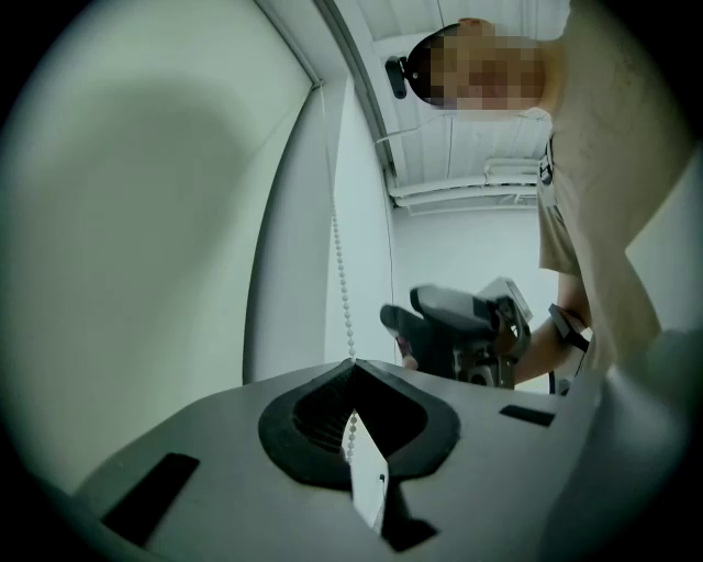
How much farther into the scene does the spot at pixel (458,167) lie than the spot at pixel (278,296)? 118.8 cm
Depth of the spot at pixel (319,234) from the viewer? 29.5 cm
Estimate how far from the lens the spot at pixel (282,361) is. 25.9 cm
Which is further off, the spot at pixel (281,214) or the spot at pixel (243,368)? The spot at pixel (281,214)
